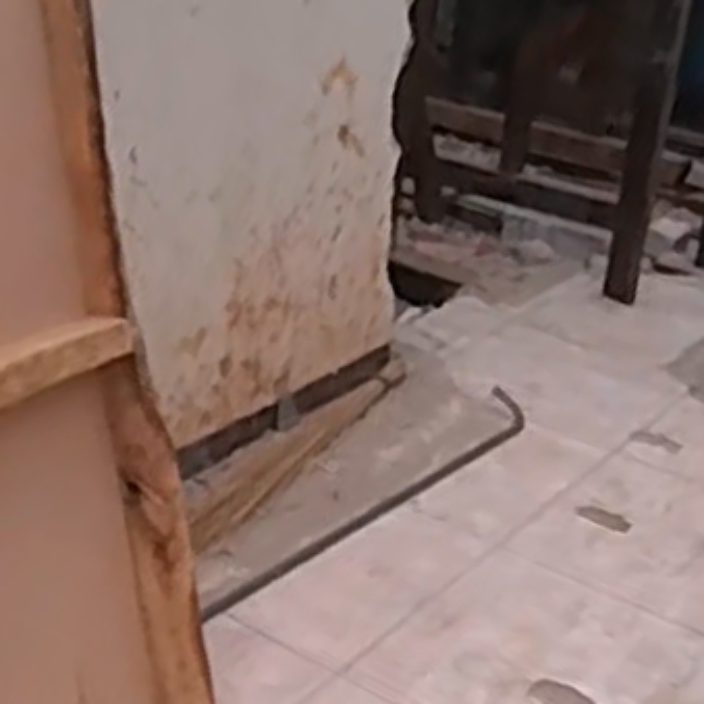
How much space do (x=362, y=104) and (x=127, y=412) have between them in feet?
2.85

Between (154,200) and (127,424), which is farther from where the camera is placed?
(154,200)

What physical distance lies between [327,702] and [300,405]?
2.427ft

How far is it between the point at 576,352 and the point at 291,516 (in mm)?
913

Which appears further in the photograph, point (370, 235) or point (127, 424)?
point (370, 235)

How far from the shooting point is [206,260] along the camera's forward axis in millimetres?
1914

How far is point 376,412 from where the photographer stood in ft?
7.49

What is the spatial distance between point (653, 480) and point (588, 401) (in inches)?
11.38

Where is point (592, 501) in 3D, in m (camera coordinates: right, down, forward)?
(0.373, 0.231, 2.079)

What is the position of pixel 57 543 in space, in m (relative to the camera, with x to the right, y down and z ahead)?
(-0.310, 0.200, 1.379)

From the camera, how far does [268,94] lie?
1.91m

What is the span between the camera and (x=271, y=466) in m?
2.06

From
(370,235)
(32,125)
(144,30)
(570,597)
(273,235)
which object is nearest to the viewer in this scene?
(32,125)

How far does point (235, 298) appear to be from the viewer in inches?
78.45

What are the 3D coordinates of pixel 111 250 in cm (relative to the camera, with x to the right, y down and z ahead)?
(-25.3, -10.7, 136.1)

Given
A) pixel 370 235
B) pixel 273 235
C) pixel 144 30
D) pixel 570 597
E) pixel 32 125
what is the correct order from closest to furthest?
1. pixel 32 125
2. pixel 144 30
3. pixel 570 597
4. pixel 273 235
5. pixel 370 235

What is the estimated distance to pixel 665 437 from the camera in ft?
7.70

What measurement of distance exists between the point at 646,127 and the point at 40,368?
1.93m

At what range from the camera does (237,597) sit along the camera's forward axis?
1.75m

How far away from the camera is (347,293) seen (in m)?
2.28

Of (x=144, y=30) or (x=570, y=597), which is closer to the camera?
(x=144, y=30)

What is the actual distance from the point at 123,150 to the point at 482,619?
0.77 m

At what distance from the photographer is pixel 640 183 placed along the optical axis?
289.9cm
